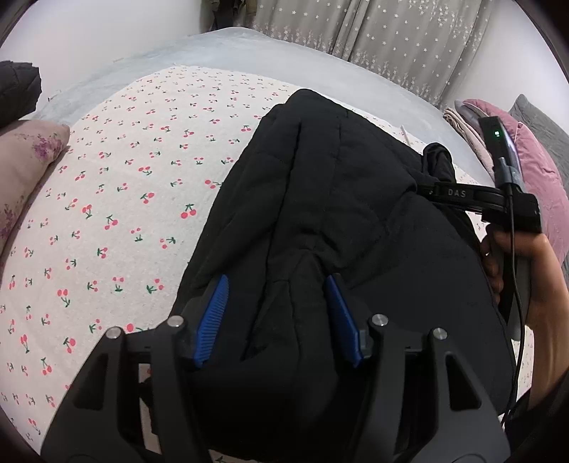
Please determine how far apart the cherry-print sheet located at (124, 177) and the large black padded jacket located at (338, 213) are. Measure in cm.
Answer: 19.5 centimetres
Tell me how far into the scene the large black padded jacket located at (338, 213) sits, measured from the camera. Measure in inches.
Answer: 5.3 inches
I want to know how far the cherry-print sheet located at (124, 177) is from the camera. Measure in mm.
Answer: 173 millimetres
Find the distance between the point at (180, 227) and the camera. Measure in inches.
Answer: 6.3 inches
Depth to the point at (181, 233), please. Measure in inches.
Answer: 6.2 inches
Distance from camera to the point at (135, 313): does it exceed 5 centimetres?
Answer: Yes
